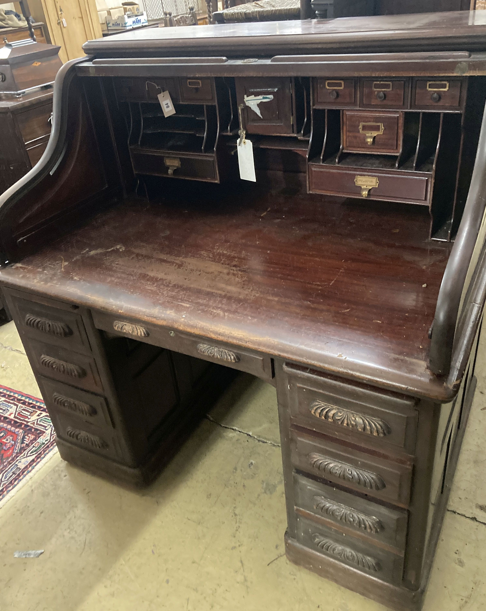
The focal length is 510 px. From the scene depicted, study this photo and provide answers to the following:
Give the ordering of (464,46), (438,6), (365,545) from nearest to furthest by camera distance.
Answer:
(464,46)
(365,545)
(438,6)

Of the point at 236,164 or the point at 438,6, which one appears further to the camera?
the point at 438,6

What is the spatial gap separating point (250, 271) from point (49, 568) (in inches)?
45.2

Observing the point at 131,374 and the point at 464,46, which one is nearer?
the point at 464,46

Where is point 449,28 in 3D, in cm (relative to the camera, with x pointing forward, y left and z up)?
(115, -47, 63)

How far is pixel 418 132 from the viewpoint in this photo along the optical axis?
4.30ft

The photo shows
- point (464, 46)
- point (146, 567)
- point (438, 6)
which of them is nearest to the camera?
point (464, 46)

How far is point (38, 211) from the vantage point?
5.18 feet

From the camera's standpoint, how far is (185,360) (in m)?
1.96

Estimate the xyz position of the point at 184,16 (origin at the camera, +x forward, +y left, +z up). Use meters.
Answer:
(6.46, 0.75, 3.66)

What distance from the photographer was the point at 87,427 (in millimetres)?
1787

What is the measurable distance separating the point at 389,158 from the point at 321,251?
312mm

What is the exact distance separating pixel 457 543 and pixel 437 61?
1.37 meters

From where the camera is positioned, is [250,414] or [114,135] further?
[250,414]

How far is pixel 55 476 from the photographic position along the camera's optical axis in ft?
6.30

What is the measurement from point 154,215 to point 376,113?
0.79 metres

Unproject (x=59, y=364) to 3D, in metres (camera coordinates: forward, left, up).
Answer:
(1.65, 0.59, -0.19)

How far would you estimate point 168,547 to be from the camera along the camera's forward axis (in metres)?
1.64

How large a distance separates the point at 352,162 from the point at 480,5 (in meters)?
1.55

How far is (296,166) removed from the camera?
5.70 feet

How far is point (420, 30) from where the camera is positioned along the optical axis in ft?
3.80

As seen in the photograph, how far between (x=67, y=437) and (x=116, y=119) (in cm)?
115

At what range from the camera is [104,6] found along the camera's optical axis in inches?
261
